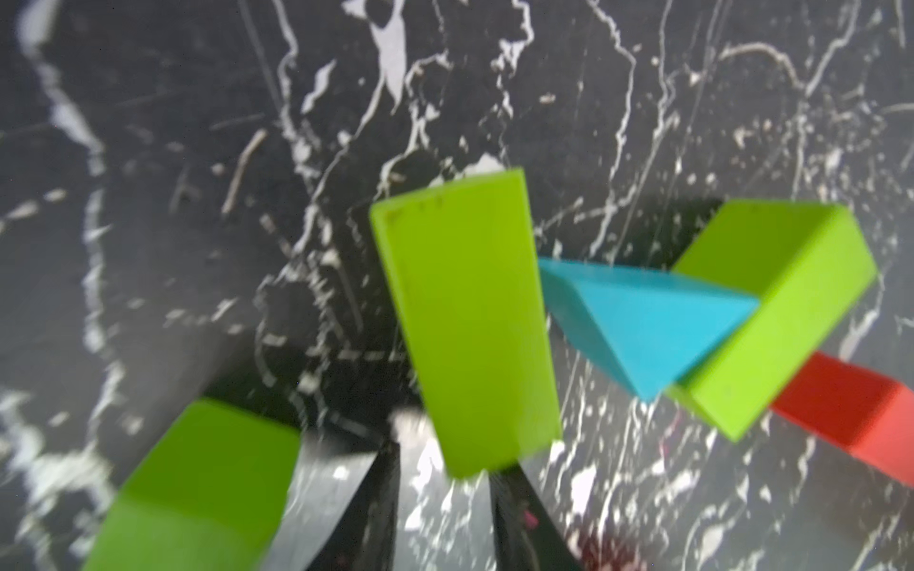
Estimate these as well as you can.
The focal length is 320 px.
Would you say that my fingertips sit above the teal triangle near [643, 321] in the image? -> no
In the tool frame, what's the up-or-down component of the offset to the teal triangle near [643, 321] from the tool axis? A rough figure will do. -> up by 5 cm
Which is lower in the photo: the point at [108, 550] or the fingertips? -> the point at [108, 550]
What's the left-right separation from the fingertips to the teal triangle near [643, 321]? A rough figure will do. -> right by 4 cm
